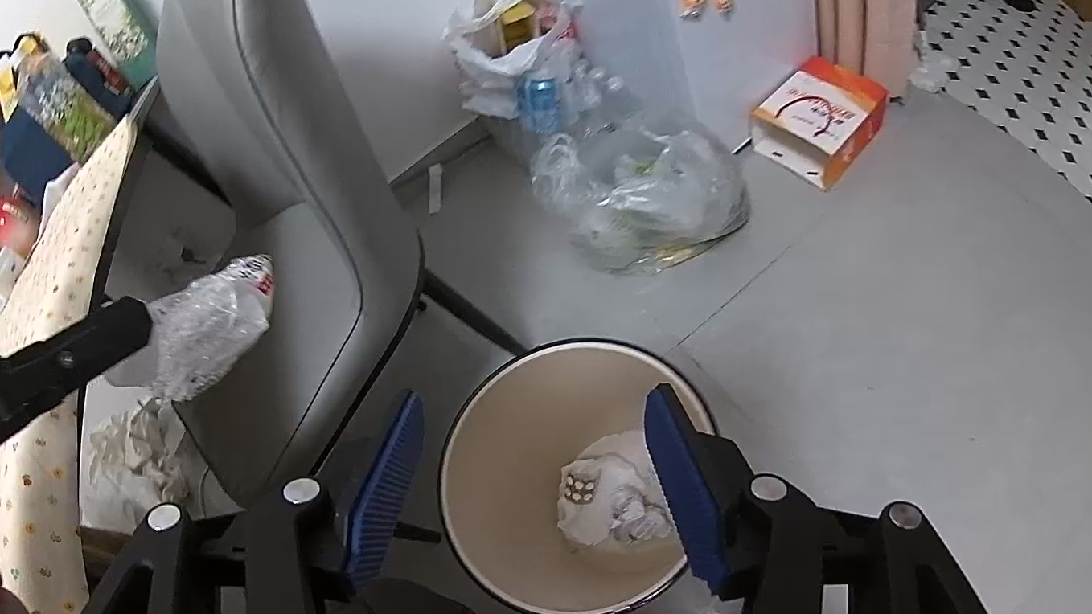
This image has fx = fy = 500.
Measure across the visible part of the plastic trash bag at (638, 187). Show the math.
True size ≈ 29.2 cm
Edges: (620, 120), (661, 268)
Size in pixels = √((661 − 620)² + (268 − 120)²) = 154 px
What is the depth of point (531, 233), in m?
1.11
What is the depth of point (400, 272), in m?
0.57
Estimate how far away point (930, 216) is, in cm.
74.3
